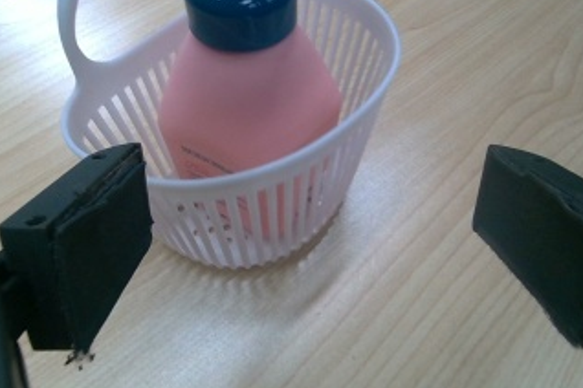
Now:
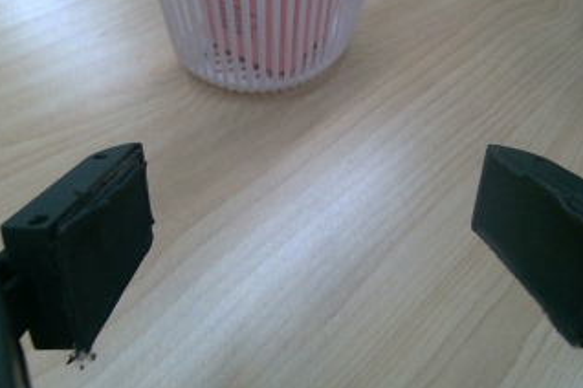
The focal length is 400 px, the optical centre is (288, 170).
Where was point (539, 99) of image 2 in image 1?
hidden
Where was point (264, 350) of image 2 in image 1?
out of view
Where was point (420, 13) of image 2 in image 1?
[428, 125]
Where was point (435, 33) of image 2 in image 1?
[446, 154]
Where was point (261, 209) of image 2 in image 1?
out of view
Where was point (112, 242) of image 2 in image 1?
on the gripper
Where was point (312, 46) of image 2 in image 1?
[303, 225]
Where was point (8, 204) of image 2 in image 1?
out of view
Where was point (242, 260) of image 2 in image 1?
out of view
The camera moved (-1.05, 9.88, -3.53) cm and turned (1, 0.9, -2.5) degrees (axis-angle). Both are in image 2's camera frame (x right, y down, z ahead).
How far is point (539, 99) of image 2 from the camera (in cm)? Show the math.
In image 1: hidden, so can't triangulate
Depth by eye ≈ 25.6 cm
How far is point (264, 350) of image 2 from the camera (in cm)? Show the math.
In image 1: out of view, so can't triangulate
Depth by eye ≈ 16.4 cm
